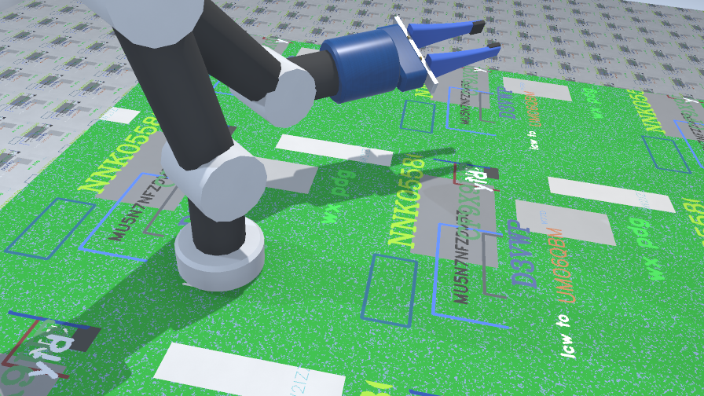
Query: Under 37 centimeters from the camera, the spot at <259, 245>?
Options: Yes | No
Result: No
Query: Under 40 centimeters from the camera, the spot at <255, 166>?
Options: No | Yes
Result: No
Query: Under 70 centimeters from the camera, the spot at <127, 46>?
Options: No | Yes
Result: Yes
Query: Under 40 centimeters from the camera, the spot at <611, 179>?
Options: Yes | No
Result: No
